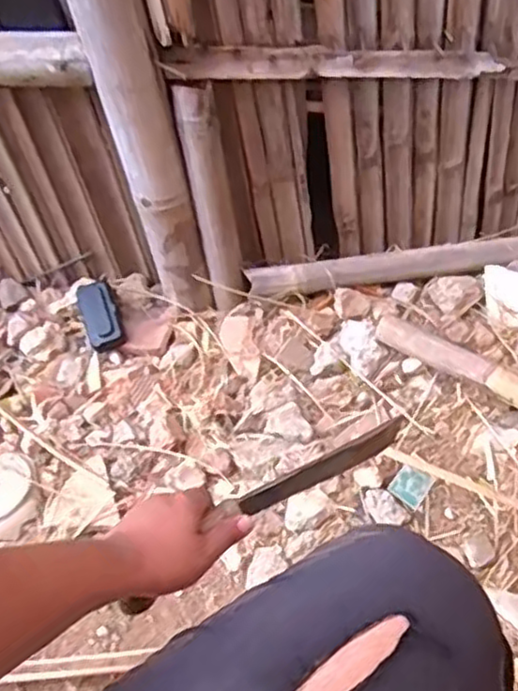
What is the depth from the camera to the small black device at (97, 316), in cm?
100.7
